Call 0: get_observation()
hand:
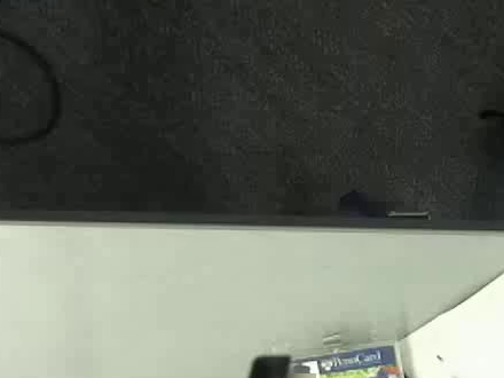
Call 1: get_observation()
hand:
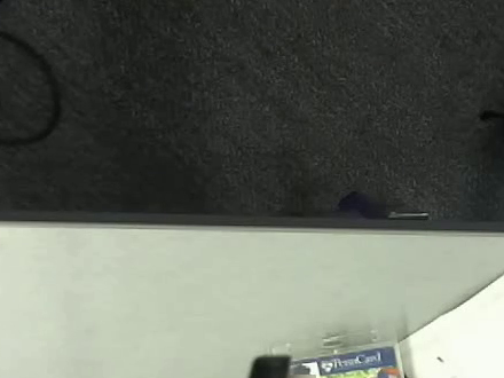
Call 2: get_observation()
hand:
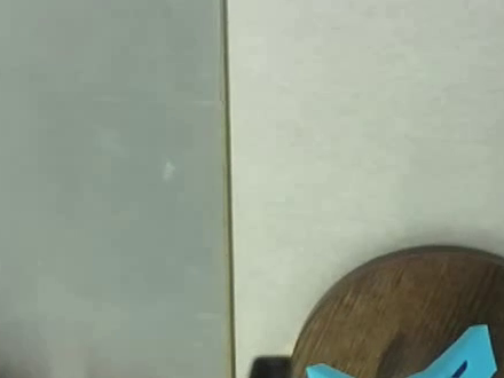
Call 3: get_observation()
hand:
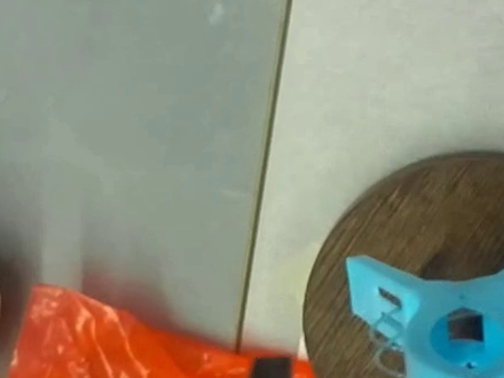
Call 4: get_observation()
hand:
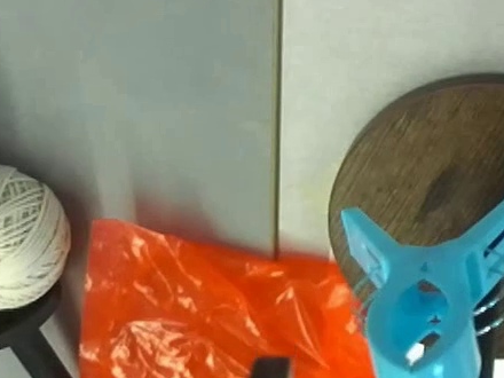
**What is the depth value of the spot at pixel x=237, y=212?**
Roughly 0.48 meters.

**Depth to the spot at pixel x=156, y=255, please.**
Roughly 0.48 meters.

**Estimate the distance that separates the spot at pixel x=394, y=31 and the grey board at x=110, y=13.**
Roughly 0.14 meters.

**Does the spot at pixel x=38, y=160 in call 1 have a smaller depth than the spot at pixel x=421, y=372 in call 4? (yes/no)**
No.

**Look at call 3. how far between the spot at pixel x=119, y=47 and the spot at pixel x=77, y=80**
Roughly 0.03 meters.

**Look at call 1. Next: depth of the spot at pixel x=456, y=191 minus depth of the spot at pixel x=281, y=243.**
Roughly 0.75 meters.

